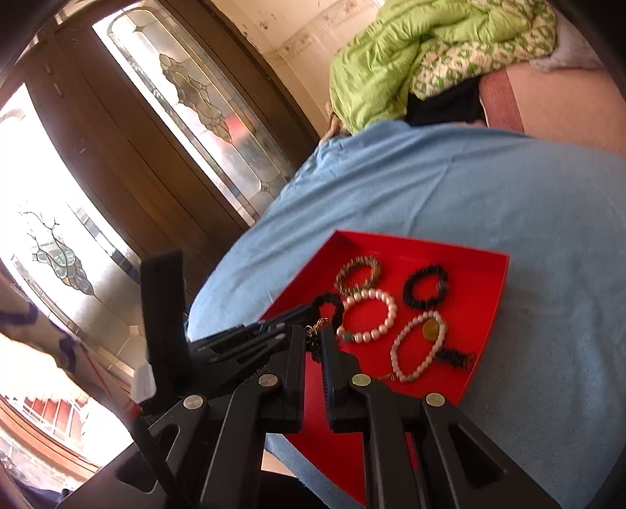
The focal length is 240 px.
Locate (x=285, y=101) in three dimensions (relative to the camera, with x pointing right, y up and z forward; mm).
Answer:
(-117, 823, 961)

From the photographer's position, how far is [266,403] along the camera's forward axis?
6.9 cm

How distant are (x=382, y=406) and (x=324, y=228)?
374 millimetres

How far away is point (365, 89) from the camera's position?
0.525 m

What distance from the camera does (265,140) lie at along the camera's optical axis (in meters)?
0.976

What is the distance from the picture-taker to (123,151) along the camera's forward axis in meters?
0.615

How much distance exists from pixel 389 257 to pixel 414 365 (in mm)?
147

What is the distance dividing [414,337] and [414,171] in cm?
33.8

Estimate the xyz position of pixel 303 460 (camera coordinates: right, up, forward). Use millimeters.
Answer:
(-6, -183, 179)

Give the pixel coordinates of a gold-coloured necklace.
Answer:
[315,333]

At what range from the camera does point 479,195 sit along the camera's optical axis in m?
0.277

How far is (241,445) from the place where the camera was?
4.8 centimetres

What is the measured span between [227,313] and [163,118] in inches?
33.68

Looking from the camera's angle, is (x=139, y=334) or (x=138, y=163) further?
(x=139, y=334)

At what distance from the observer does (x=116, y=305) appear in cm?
72.8

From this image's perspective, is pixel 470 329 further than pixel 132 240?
No

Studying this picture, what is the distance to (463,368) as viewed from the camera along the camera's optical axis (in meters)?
0.154

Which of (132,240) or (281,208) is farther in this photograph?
(132,240)
